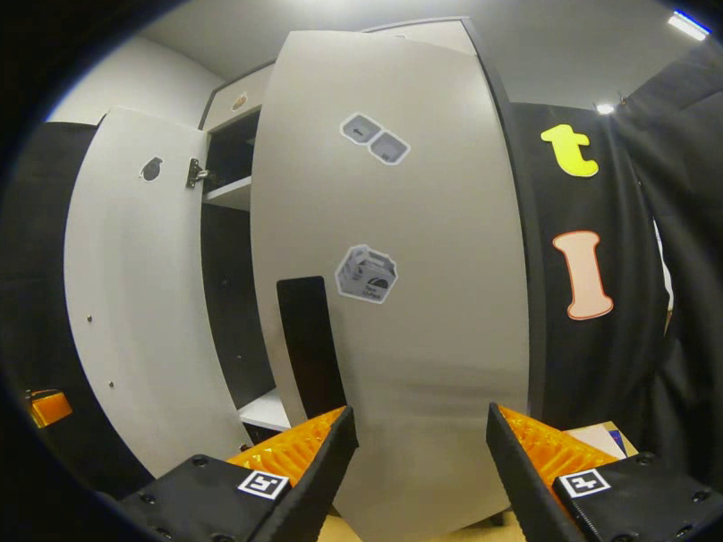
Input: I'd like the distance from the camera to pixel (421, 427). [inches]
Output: Looks like 11.3 in.
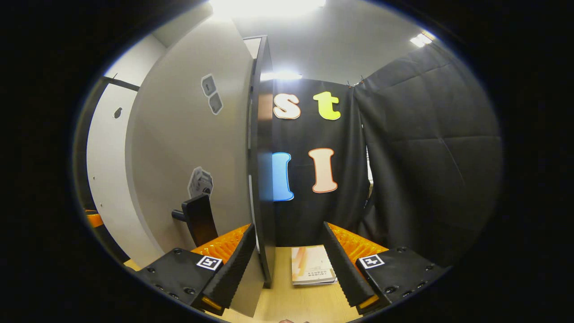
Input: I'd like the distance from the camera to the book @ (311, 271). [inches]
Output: Looks like 16.8 in.
